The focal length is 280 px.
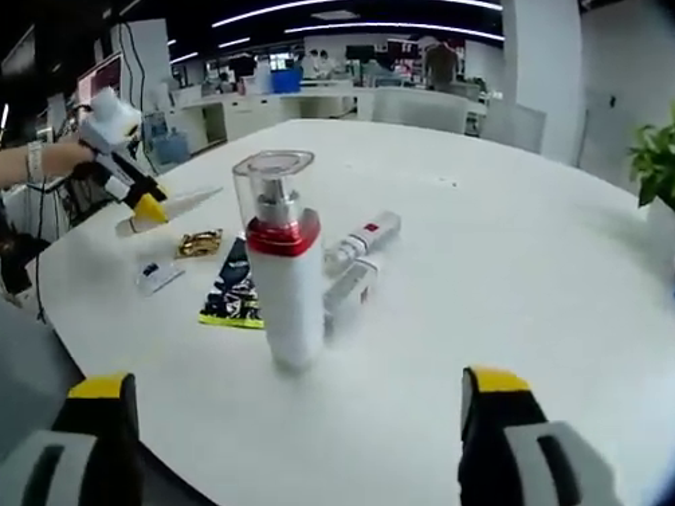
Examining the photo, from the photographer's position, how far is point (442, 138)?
33.57 inches

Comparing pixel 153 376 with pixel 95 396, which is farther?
pixel 153 376

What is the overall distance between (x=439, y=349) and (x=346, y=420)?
10.3 centimetres

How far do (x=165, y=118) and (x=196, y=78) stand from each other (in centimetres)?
225.1

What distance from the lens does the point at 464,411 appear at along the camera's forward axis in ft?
0.285

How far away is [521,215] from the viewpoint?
1.418 feet

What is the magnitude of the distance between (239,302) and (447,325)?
20.9cm

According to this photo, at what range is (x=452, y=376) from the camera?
20.8cm

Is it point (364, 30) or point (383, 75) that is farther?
point (364, 30)

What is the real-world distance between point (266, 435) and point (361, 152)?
659 mm

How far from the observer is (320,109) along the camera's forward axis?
3.128 metres

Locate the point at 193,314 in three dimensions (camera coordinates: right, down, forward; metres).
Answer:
(-0.146, 0.065, 0.259)

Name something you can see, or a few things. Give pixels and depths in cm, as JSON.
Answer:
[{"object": "small white card", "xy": [159, 278], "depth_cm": 30.1}, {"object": "sachet", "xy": [231, 291], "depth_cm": 28.4}, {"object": "white pump bottle", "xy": [283, 262], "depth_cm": 15.0}]

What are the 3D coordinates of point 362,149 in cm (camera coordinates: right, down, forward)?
(7.3, -27.2, 71.2)

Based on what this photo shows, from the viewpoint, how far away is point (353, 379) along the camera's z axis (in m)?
0.210

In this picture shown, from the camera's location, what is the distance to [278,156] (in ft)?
0.469

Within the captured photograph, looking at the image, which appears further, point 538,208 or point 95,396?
point 538,208

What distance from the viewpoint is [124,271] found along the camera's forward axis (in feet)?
1.018
